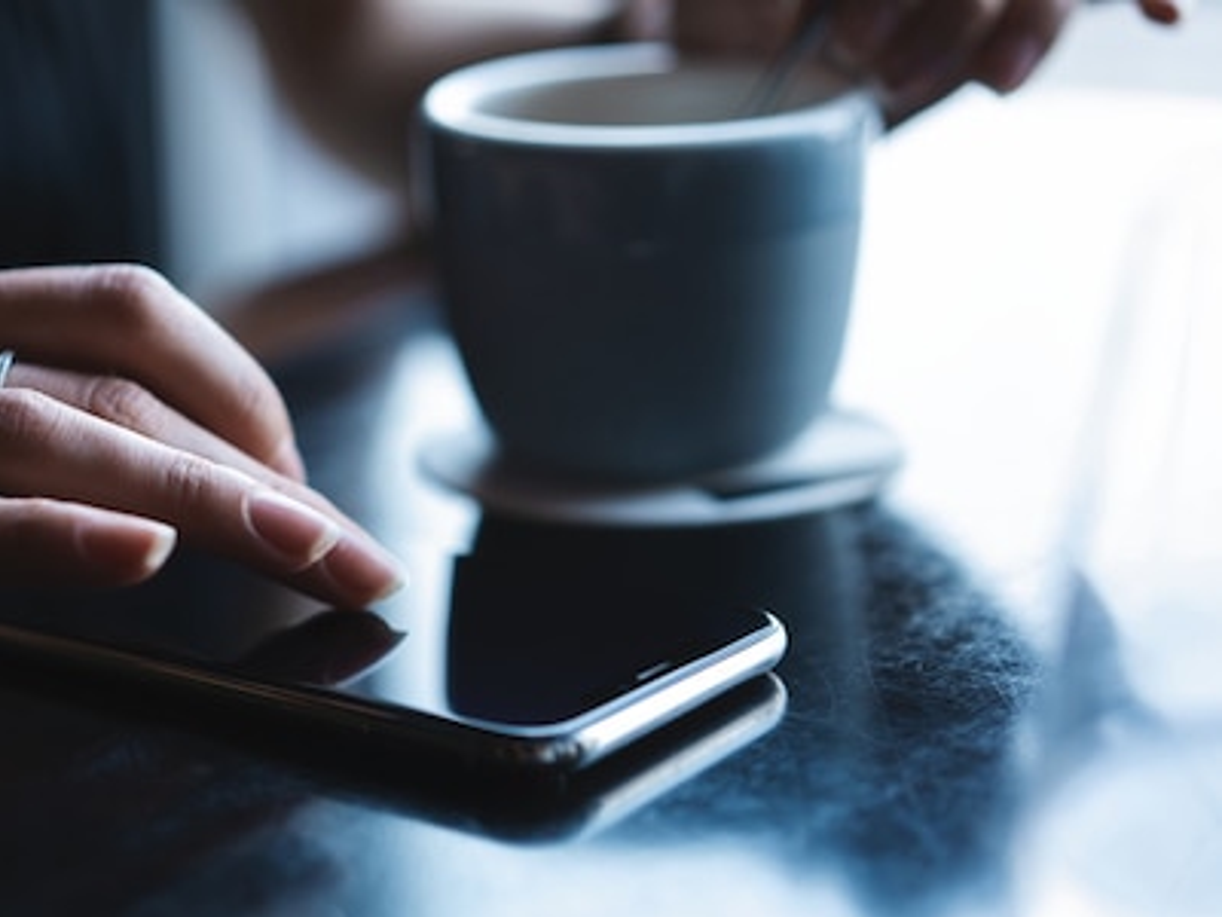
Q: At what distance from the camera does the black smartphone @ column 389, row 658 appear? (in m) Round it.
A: 0.58 meters
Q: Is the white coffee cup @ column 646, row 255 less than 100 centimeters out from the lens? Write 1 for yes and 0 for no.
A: 1
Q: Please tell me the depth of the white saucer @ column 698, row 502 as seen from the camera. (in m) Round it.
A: 0.67 meters
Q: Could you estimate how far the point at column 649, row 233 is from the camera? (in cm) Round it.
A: 65 centimeters
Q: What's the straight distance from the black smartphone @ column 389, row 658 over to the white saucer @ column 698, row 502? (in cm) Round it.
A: 11 centimeters
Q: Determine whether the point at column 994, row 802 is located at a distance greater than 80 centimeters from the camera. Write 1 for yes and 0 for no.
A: 0
